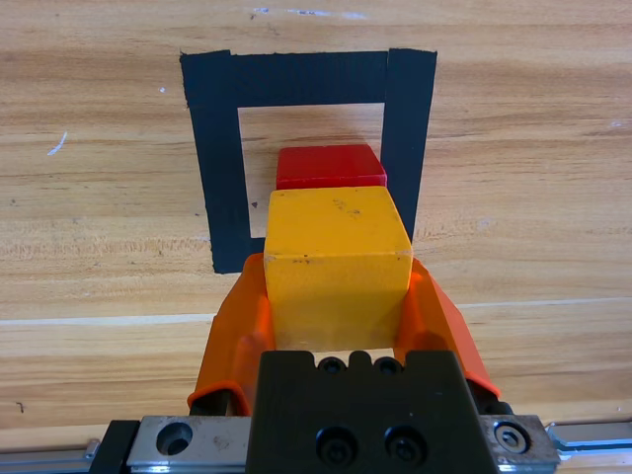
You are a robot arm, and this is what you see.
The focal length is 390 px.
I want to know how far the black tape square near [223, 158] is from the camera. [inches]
~6.8in

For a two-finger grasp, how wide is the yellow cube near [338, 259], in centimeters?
~4.2cm

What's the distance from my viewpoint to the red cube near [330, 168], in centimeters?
~14.7cm

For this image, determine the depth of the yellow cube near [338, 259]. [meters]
~0.110m

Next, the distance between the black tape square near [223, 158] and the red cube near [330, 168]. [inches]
~2.1in

